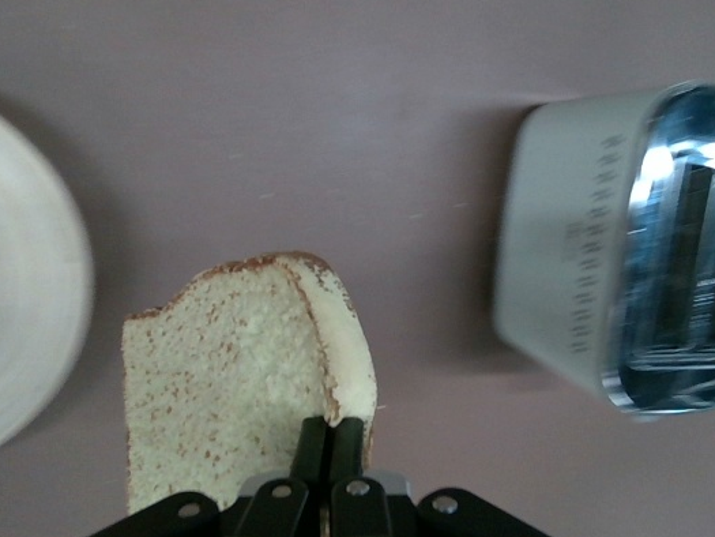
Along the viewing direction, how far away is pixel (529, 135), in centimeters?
roughly 47.8 cm
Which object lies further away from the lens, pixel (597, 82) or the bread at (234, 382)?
pixel (597, 82)
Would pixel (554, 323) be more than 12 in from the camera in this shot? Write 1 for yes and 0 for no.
1
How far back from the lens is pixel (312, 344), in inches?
roughly 6.6 in
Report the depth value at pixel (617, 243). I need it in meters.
roughly 0.367 m
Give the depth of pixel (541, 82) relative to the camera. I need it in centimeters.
roughly 49.8 cm
